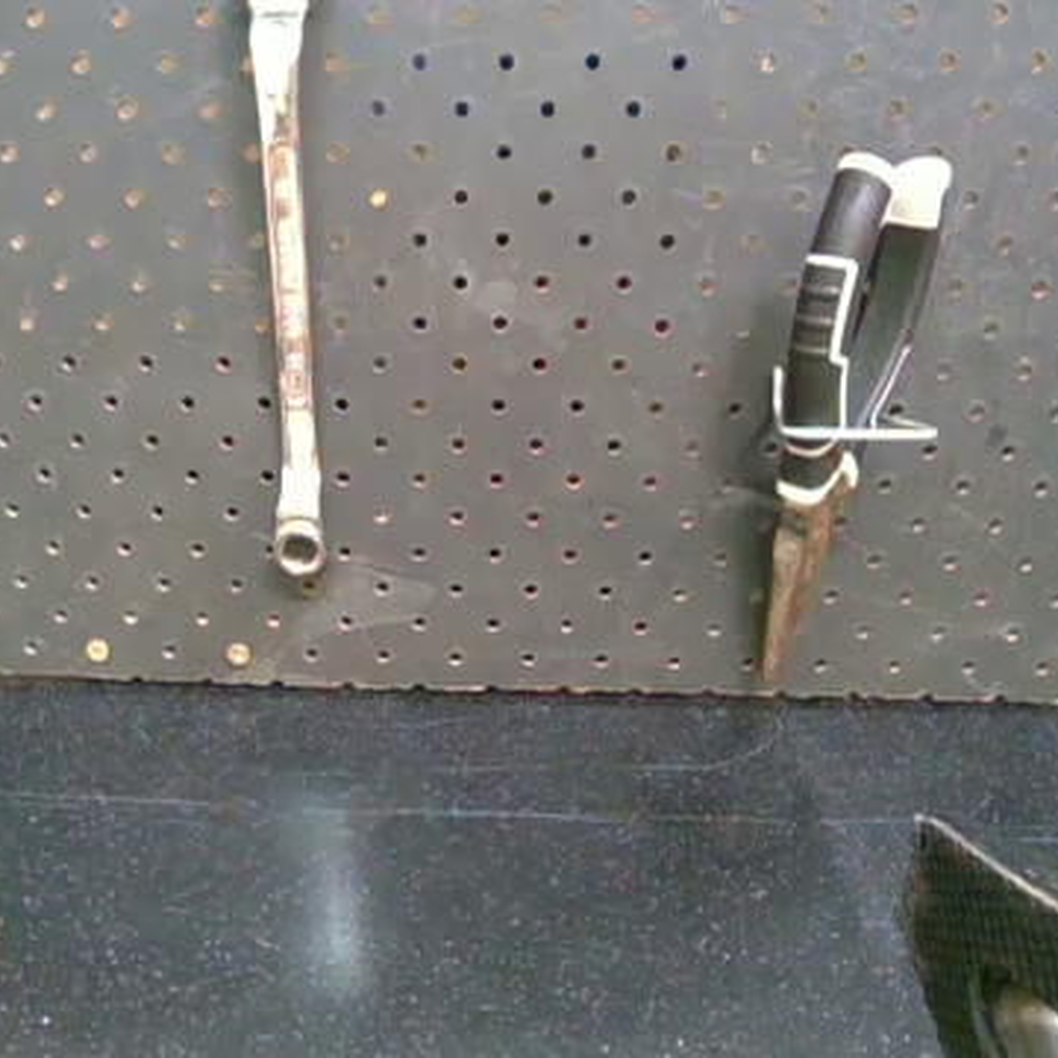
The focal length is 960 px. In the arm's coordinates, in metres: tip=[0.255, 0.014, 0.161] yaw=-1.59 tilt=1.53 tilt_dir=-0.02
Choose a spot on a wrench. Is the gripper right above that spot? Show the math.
Wrench: at (286, 298)
Where the gripper would land: below the picture
Offset right in the picture ≈ -0.058 m
Offset up in the picture ≈ 0.230 m
Picture right, in the arm's axes = (cos(yaw), sin(yaw)) = (cos(-1.59), sin(-1.59)) = (-0.019, -1.000)
Picture up, in the arm's axes = (-sin(yaw), cos(yaw)) = (1.000, -0.019)
Move = offset right × picture right + offset up × picture up = -0.058 × (-0.019, -1.000) + 0.230 × (1.000, -0.019) = (0.231, 0.054) m
New position = tip + move = (0.255, 0.014) + (0.231, 0.054) = (0.486, 0.068) m
Distance to move = √(0.231² + 0.054²) = 0.237 m
Lined up (within 0.02 m)? 0.237 ≥ 0.02, so no
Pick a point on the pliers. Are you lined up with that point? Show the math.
Pliers: at (841, 383)
Where the gripper would land: below the picture
Offset right in the picture ≈ 0.109 m
Offset up in the picture ≈ 0.204 m
Picture right, in the arm's axes = (cos(yaw), sin(yaw)) = (cos(-1.59), sin(-1.59)) = (-0.019, -1.000)
Picture up, in the arm's axes = (-sin(yaw), cos(yaw)) = (1.000, -0.019)
Move = offset right × picture right + offset up × picture up = 0.109 × (-0.019, -1.000) + 0.204 × (1.000, -0.019) = (0.202, -0.113) m
New position = tip + move = (0.255, 0.014) + (0.202, -0.113) = (0.457, -0.099) m
Distance to move = √(0.202² + (-0.113)²) = 0.231 m
Lined up (within 0.02 m)? 0.231 ≥ 0.02, so no
